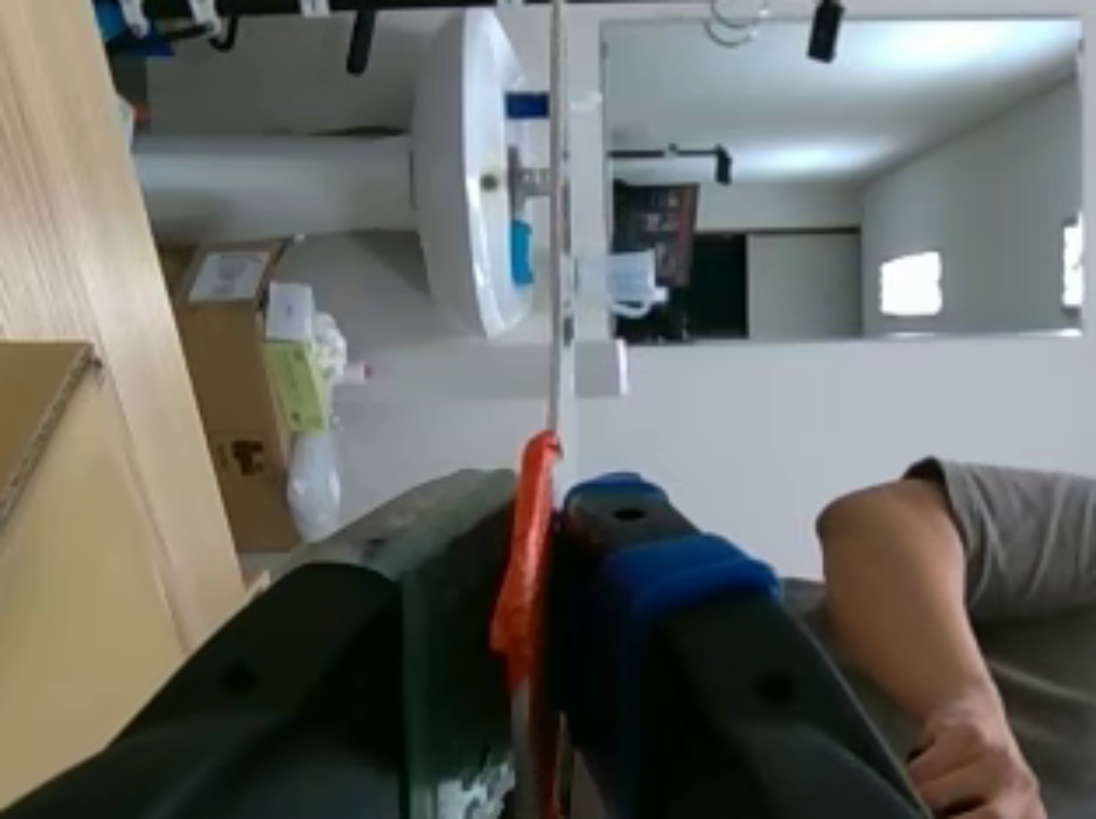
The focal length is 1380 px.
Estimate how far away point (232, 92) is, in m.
2.297
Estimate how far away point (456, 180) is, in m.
2.120
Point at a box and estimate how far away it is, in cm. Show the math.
Location: (222, 292)
Endpoints: (227, 247), (245, 551)
Span in pixels = sqrt((245 - 227)**2 + (551 - 247)**2) = 305 px
True span ~ 48.6 cm
Distance from the camera = focal length * true span / span in pixels = 1380 * 48.6 / 305 = 219.9 cm
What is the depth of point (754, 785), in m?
0.077
